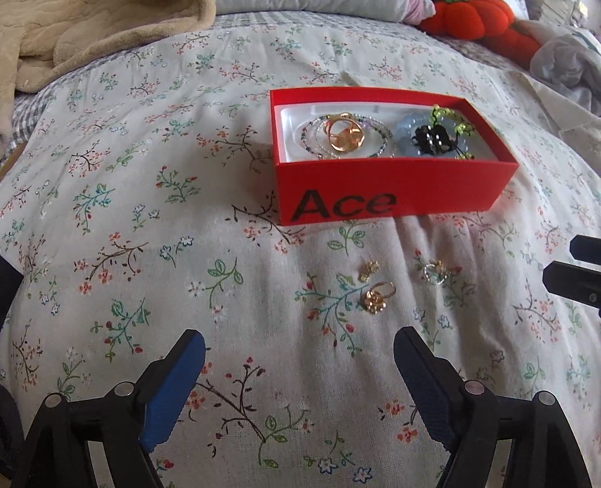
[request] Which is closer to where the photo was taken from, point [105, 283] or the floral bedspread at pixel [150, 225]?
[reply] Point [105, 283] is closer.
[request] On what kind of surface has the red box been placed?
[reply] It rests on a pale fabric cover printed with small flowers and leafy sprigs, which appears to be on a bed.
[request] distance camera point [341, 402]
[reply] Roughly 0.127 meters.
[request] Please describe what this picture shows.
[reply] An open red box marked "Ace" holds bracelets and other small accessories, with a few small pieces of jewellery lying in front of it on floral fabric and dark gripper jaws in the foreground.
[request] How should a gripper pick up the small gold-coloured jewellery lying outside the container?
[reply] It should close slowly and grip the piece lightly, so that the delicate metal is not bent.
[request] what is distance of point [248, 469] to the camera
[reply] I'd estimate 0.103 meters.
[request] Tell me the distance between the camera and point [112, 362].
[reply] Somewhere near 0.124 meters.
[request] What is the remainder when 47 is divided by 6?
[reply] The remainder is 5.
